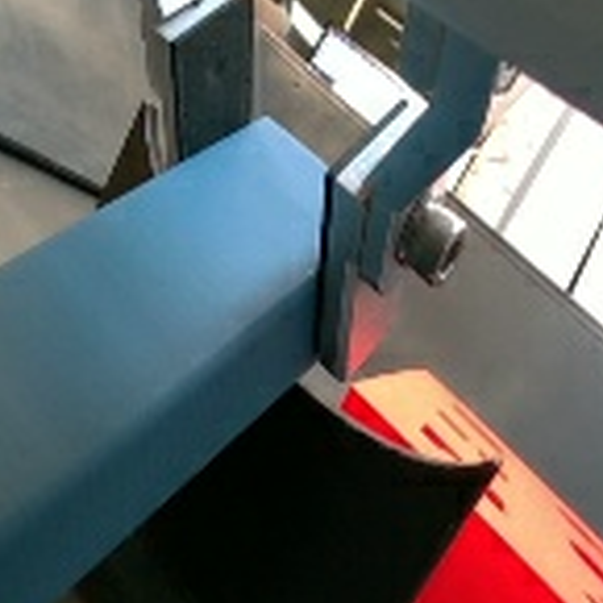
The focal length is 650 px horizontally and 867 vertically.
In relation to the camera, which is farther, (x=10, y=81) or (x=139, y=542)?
(x=10, y=81)

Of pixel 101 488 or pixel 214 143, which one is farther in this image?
pixel 214 143

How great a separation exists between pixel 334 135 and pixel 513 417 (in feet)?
0.861

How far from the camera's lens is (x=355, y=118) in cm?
65.1

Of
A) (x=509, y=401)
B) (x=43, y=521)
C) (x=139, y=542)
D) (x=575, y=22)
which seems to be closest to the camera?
(x=575, y=22)

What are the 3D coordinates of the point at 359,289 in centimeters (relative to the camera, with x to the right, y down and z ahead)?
(1.0, -0.2, 12.1)

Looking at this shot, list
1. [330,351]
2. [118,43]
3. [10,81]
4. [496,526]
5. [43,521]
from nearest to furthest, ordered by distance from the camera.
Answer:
[43,521], [330,351], [496,526], [10,81], [118,43]

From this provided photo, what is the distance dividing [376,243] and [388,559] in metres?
0.058

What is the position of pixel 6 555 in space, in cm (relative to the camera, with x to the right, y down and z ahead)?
(-4.2, 2.7, 8.7)

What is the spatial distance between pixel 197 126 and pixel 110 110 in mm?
317

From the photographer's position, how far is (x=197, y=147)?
14.5 centimetres

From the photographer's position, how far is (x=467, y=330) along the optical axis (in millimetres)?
574

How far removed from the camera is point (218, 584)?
0.158 metres

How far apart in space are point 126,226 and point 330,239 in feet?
0.131

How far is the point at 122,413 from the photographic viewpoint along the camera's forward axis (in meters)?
0.100

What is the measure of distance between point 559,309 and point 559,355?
30 millimetres

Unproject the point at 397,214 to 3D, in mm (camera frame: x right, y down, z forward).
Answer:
(15, -11, 110)

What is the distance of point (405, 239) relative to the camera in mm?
116

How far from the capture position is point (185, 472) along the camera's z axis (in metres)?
0.114

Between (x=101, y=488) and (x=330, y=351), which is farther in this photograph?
(x=330, y=351)

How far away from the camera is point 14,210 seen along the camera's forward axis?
297 mm

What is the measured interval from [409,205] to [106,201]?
0.106 meters

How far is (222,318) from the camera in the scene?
11.4 cm
